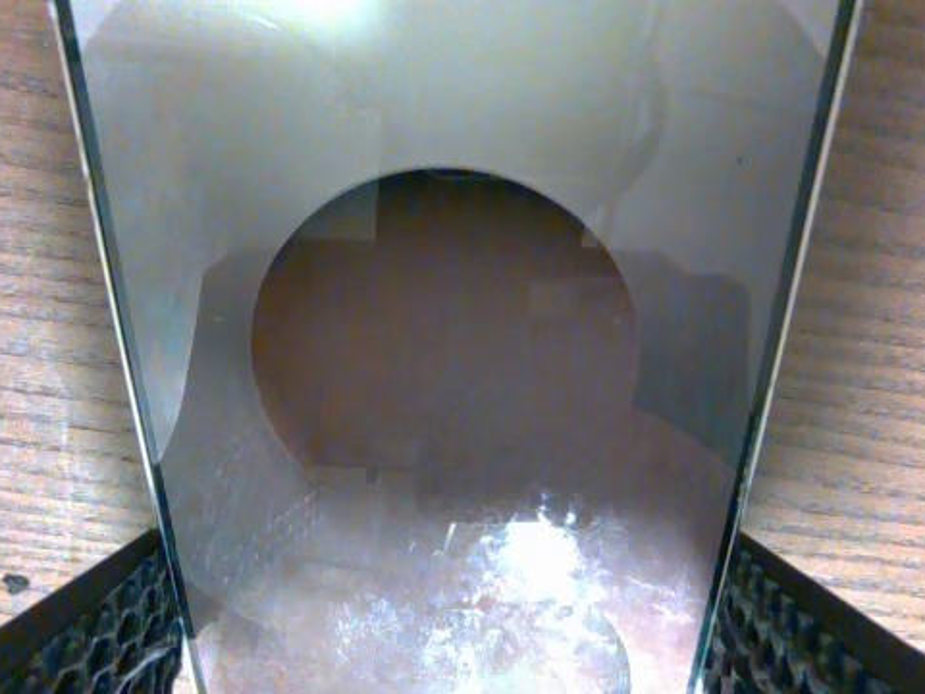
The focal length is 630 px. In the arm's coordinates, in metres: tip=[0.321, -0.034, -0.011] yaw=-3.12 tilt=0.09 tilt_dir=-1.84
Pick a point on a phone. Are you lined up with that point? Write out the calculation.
Phone: pixel (453, 205)
Spot straight below the gripper: (442, 569)
Offset right in the image ≈ 0.001 m
Offset up in the image ≈ 0.055 m
Image right, in the arm's axes = (cos(yaw), sin(yaw)) = (cos(-3.12), sin(-3.12)) = (-1.000, -0.022)
Image up, in the arm's axes = (-sin(yaw), cos(yaw)) = (0.022, -1.000)
Move = offset right × image right + offset up × image up = 0.001 × (-1.000, -0.022) + 0.055 × (0.022, -1.000) = (0.000, -0.055) m
New position = tip + move = (0.321, -0.034) + (0.000, -0.055) = (0.321, -0.089) m
Length of the move = √(0.000² + (-0.055)²) = 0.055 m
Lined up (within 0.02 m)? 0.055 ≥ 0.02, so no
